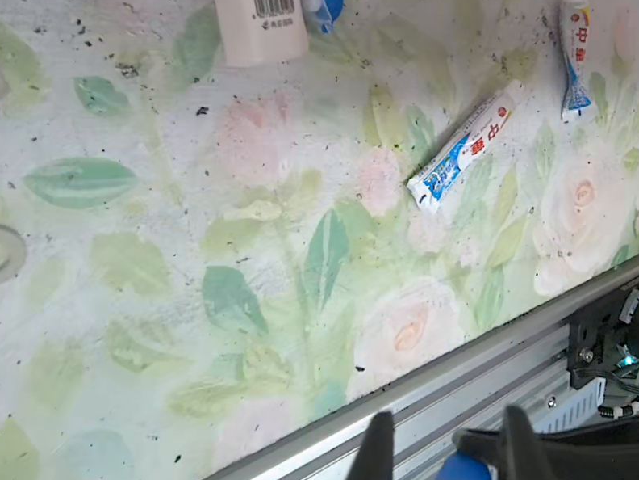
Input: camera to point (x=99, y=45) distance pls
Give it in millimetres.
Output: About 231 mm
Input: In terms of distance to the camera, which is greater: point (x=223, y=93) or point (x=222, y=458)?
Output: Point (x=222, y=458)
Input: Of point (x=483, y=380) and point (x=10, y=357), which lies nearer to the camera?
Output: Point (x=10, y=357)
